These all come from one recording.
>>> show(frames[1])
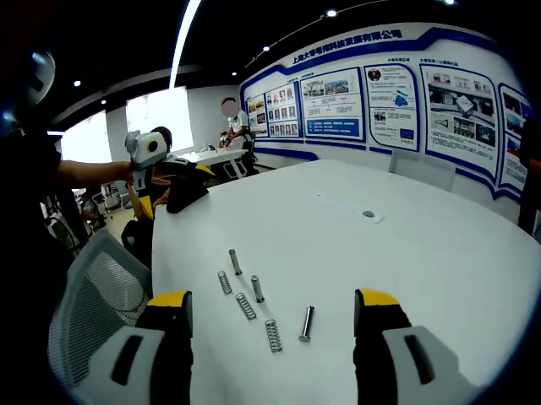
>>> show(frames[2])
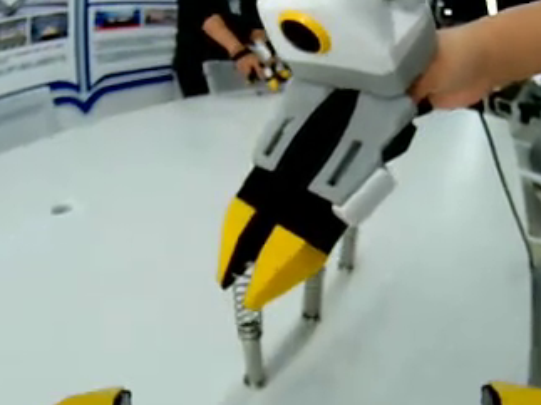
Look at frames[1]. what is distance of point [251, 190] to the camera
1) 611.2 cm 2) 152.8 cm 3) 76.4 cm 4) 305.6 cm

3)

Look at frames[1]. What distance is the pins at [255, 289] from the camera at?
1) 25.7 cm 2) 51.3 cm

1)

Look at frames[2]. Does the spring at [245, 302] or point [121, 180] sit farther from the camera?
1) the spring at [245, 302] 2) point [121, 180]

2)

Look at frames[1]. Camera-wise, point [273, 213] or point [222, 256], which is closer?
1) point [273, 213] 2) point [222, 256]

2)

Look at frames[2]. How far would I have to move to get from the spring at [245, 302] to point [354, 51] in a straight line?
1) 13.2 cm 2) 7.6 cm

1)

